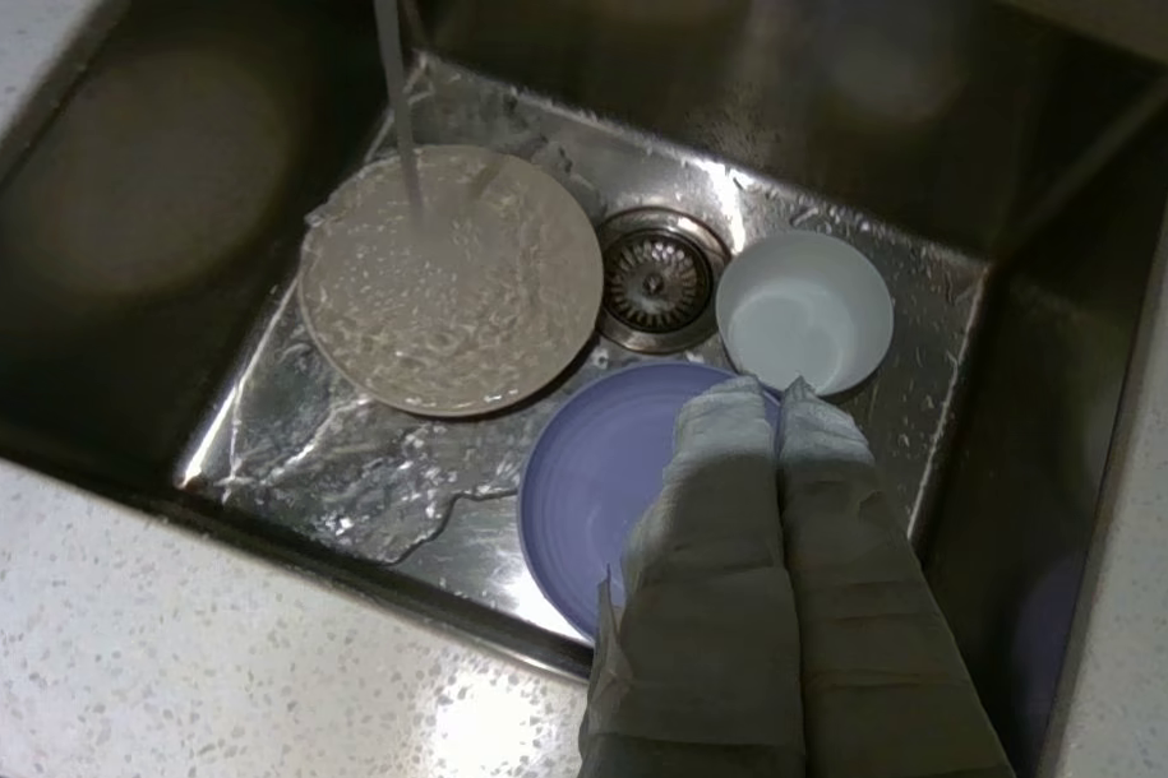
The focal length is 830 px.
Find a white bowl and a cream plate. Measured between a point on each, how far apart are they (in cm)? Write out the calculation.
White bowl: at (806, 311), depth ≈ 59.2 cm
Cream plate: at (451, 277), depth ≈ 55.4 cm
Difference in the image plane ≈ 24.5 cm
Depth difference = 59.2 − 55.4 = 3.8 cm
Distance = √(difference in the image plane² + depth difference²) = √(24.5² + 3.8²) = 24.8 cm
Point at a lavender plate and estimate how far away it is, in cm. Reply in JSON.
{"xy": [600, 467], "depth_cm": 53.0}
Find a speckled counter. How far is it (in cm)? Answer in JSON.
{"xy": [121, 612], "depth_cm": 29.5}
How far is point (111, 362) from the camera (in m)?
0.44
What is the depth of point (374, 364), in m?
0.53
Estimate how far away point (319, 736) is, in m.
0.29
